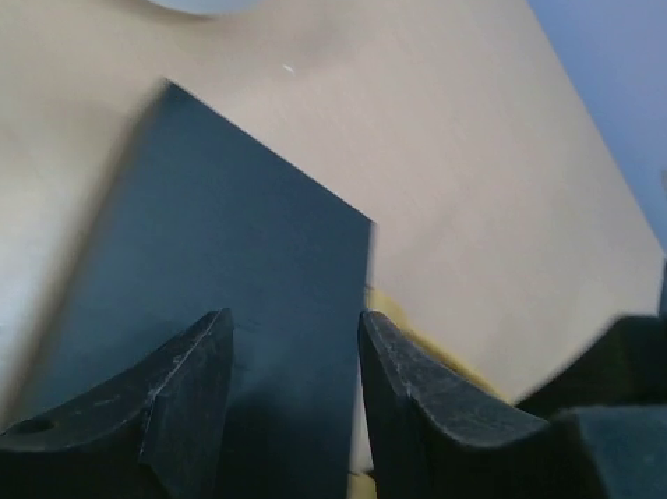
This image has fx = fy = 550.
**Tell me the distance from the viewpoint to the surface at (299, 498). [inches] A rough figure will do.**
Maybe 6 inches.

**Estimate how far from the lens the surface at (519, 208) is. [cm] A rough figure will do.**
Around 39 centimeters.

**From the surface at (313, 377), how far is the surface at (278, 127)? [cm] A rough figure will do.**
~12 centimeters

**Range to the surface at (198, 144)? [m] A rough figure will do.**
About 0.18 meters.

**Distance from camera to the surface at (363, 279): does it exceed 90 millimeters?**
yes

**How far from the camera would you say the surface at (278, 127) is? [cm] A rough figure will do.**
About 24 centimeters from the camera.

